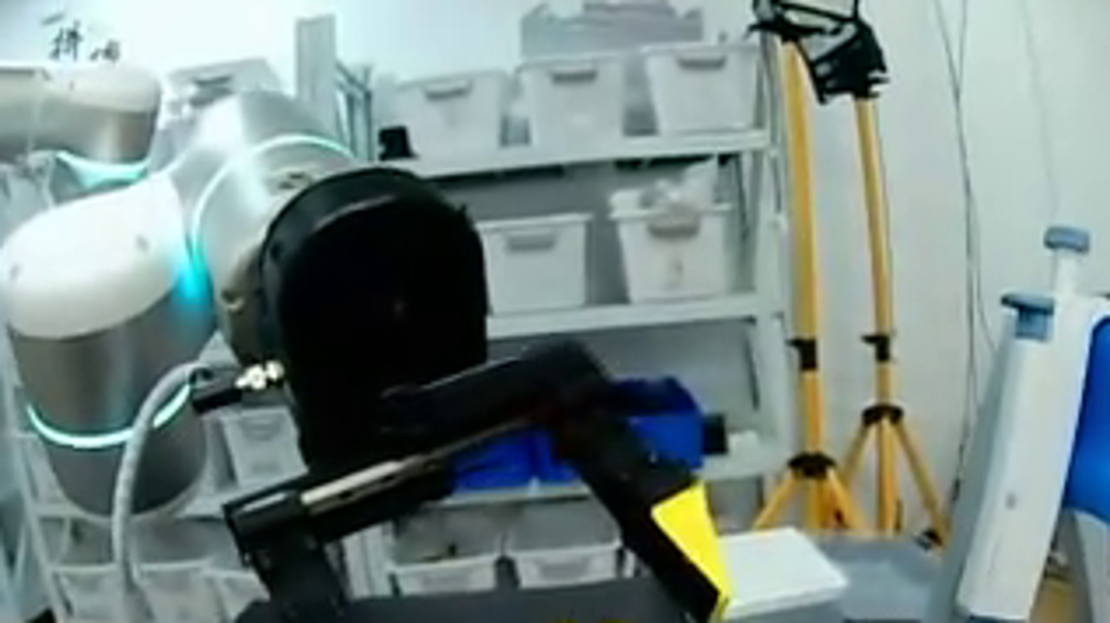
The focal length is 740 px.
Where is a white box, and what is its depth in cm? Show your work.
Location: (533, 257)
Edge pixels: (531, 217), (540, 308)
Size in the image = √((540 − 531)² + (308 − 217)²) = 91 px
Actual size ≈ 22.6 cm
Distance from the camera = focal length × actual size / size in the image = 740 × 22.6 / 91 = 183.8 cm
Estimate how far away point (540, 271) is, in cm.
181.5
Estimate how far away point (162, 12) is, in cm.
216.1
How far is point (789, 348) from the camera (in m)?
1.746
